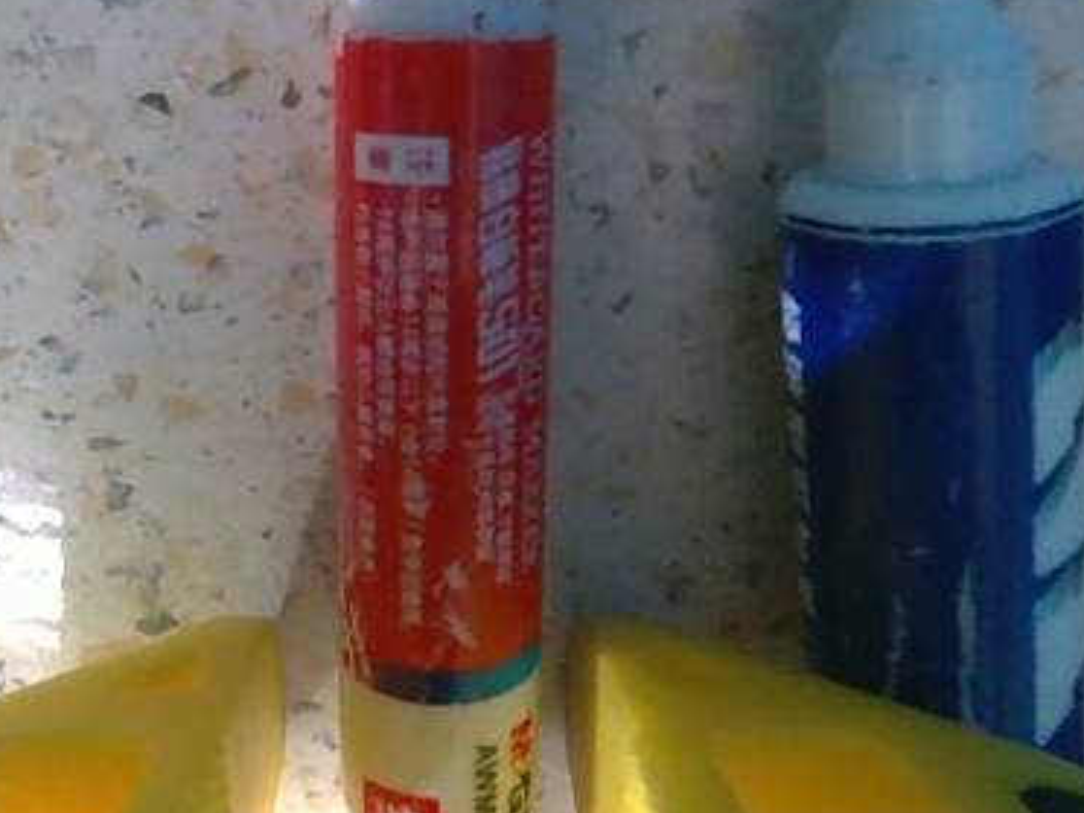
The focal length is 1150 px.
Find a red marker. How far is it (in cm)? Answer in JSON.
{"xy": [444, 48], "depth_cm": 6.7}
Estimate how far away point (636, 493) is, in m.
0.090
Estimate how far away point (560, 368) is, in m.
0.088
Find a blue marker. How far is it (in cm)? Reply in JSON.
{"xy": [936, 240], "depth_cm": 6.7}
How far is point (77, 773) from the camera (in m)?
0.072
